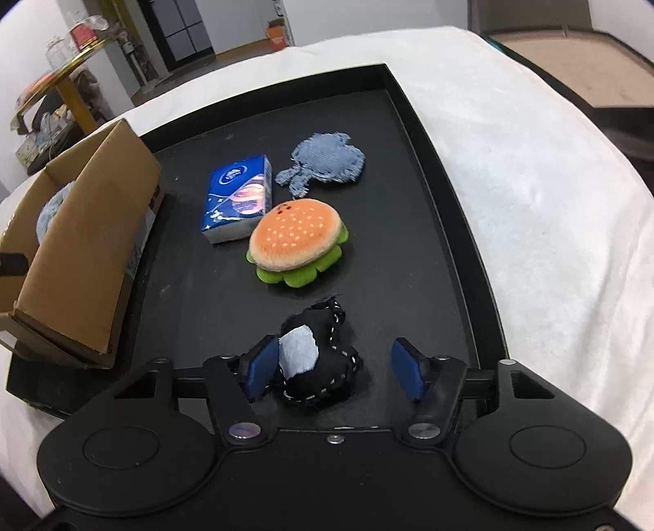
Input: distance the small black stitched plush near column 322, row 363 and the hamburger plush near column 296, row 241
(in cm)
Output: About 7.7 cm
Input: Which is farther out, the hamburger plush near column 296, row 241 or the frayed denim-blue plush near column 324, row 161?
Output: The frayed denim-blue plush
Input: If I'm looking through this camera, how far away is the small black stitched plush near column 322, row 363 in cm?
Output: About 12.1 cm
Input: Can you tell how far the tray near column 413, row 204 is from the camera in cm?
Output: About 21.2 cm
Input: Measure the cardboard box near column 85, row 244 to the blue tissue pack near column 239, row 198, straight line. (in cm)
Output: About 12.2 cm
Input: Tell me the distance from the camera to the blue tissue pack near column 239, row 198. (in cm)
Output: About 21.4 cm
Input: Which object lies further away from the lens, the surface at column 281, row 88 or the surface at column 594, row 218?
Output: The surface at column 281, row 88
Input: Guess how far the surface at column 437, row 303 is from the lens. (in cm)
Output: About 17.0 cm
